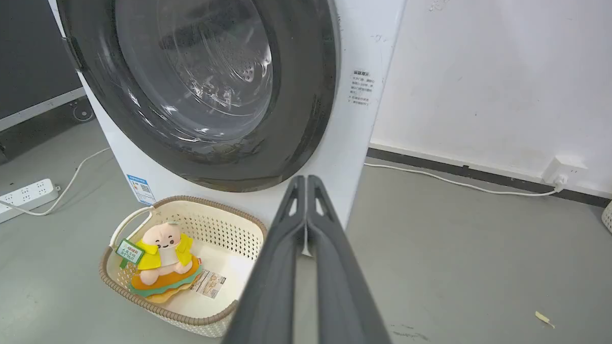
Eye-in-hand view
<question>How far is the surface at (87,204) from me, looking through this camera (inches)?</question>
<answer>30 in</answer>
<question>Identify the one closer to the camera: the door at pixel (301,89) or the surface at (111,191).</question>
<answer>the door at pixel (301,89)</answer>
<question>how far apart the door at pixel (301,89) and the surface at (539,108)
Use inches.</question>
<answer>33 in</answer>
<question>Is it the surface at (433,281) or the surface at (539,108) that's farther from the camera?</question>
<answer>the surface at (539,108)</answer>
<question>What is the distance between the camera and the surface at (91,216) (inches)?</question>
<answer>28 in</answer>
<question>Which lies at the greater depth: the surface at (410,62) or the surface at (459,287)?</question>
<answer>the surface at (410,62)</answer>
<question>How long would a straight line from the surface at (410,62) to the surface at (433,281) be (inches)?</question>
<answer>25 in</answer>
